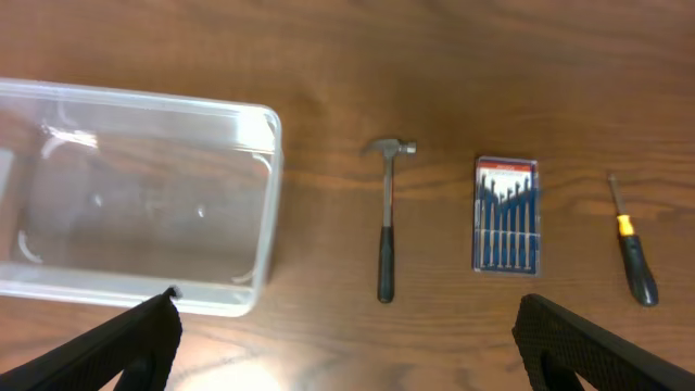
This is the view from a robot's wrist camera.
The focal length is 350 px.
Is the yellow-and-black screwdriver at (633, 244) over to the left of my hand?
[1] No
[2] Yes
[1]
Hey, the gripper's getting a bit close to the hammer at (387, 235) — which way should it scoot sideways to line up?
[1] left
[2] right
[2]
i'm wondering: would 53 centimeters forward leave the fingertips short of the yellow-and-black screwdriver at (633, 244)?
[1] No
[2] Yes
[1]
